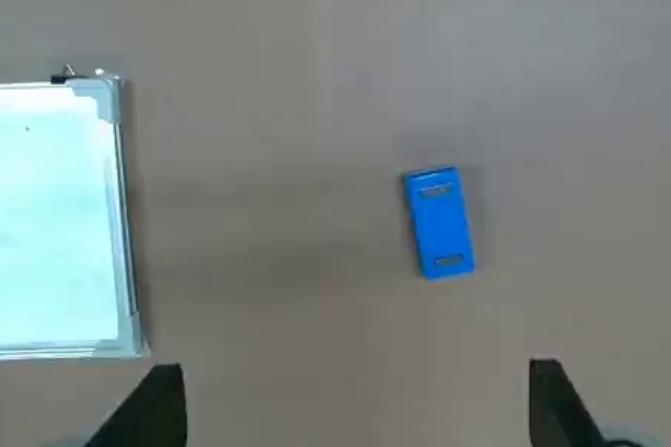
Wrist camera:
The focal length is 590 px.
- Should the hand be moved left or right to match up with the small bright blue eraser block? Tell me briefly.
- The answer is right.
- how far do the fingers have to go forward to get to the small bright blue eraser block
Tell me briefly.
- That'd be 424 mm.
